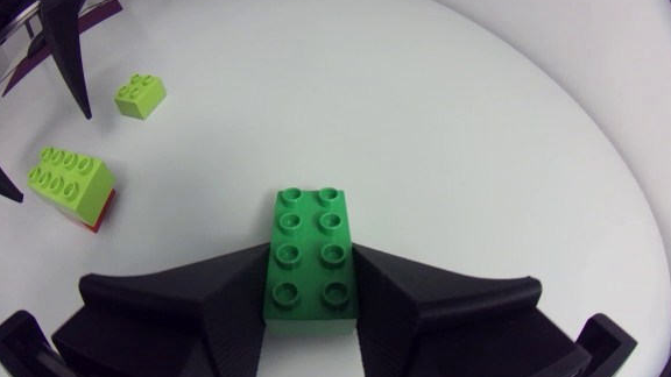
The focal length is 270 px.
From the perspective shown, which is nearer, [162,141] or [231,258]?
[231,258]

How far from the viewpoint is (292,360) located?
99 millimetres

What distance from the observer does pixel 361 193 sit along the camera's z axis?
15.0 centimetres

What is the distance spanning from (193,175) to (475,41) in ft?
1.345

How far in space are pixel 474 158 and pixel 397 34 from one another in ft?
0.622

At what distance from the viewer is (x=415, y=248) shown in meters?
0.136

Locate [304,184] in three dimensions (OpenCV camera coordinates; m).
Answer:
(-0.017, -0.002, 0.148)

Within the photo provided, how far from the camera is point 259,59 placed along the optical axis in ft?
0.687

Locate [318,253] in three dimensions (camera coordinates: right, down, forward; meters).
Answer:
(-0.006, 0.025, 0.102)

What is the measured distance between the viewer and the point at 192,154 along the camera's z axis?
149 mm

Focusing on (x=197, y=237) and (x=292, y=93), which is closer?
(x=197, y=237)

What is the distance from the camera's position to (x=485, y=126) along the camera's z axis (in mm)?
201

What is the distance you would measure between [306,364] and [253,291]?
0.185ft

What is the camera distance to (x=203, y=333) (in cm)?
3.7

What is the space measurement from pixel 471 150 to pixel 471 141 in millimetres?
10

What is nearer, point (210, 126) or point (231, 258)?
point (231, 258)

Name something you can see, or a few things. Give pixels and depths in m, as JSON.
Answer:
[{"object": "dark green brick", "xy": [311, 234], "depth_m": 0.109}]

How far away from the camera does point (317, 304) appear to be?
0.278 feet
